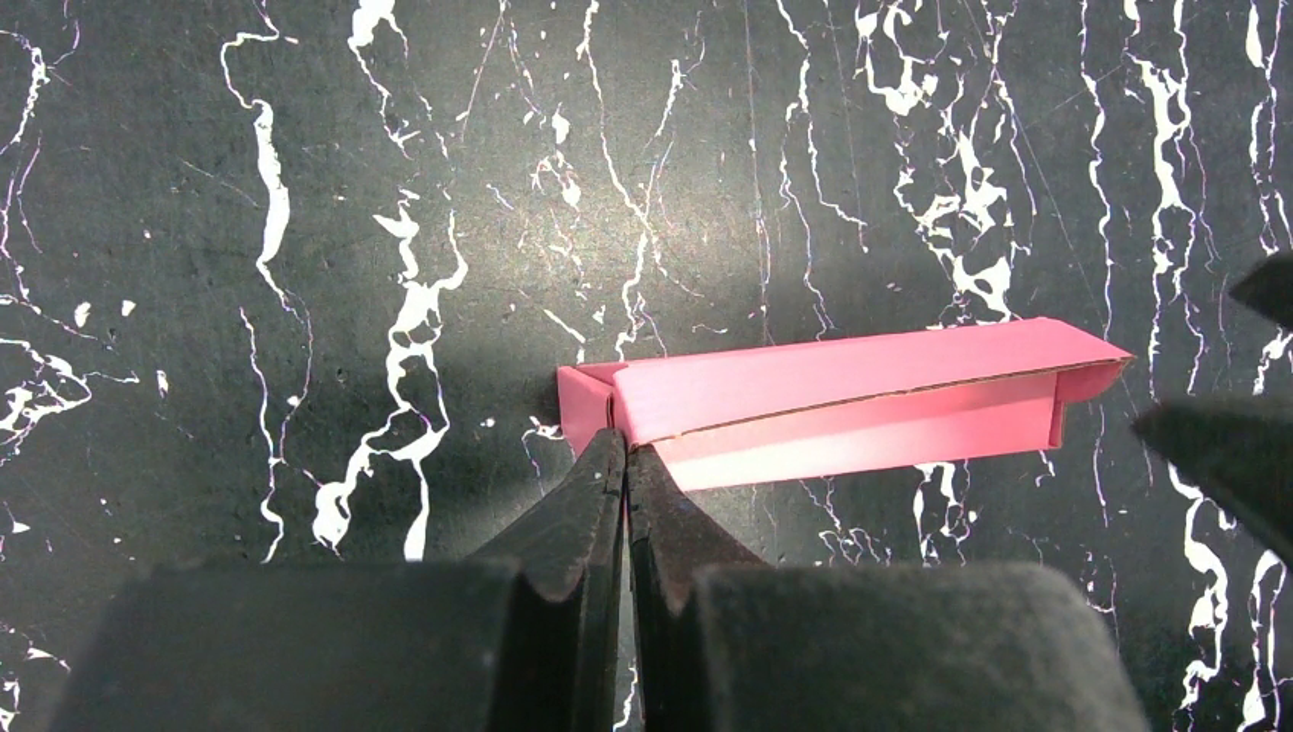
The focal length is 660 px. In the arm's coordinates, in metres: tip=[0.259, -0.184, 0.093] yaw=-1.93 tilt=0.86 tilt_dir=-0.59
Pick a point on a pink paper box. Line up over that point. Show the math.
Pink paper box: pixel (778, 412)
Where the gripper would land: (570, 415)
Offset right in the picture ≈ 0.028 m
Offset up in the picture ≈ 0.010 m
Picture right, in the arm's axes = (cos(yaw), sin(yaw)) = (cos(-1.93), sin(-1.93)) = (-0.352, -0.936)
Picture up, in the arm's axes = (-sin(yaw), cos(yaw)) = (0.936, -0.352)
Move = offset right · picture right + offset up · picture up = 0.028 · (-0.352, -0.936) + 0.010 · (0.936, -0.352) = (0.000, -0.030) m
New position = tip + move = (0.259, -0.184) + (0.000, -0.030) = (0.259, -0.214) m
Length of the move = √(0.000² + (-0.030)²) = 0.030 m
Lined up before moving (within 0.02 m)? 0.030 ≥ 0.02, so no
